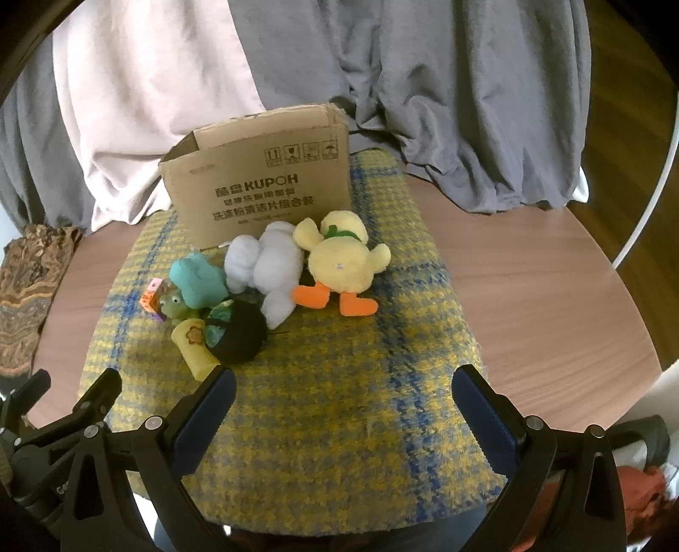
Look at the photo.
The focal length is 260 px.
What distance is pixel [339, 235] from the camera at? 283 mm
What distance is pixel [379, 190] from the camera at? 422 mm
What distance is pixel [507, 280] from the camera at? 304 mm
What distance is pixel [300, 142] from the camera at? 249 mm
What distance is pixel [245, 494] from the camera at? 163 mm
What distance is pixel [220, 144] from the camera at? 345 mm
